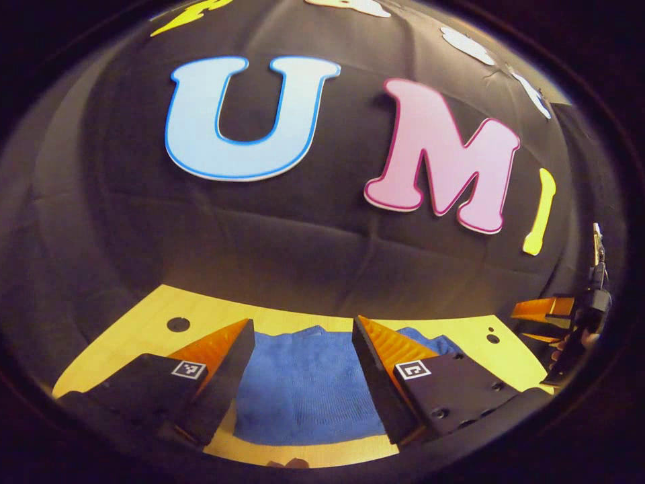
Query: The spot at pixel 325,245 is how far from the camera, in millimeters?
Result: around 350 mm
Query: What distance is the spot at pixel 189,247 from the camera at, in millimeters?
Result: around 343 mm
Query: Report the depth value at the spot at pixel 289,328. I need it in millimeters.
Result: around 423 mm
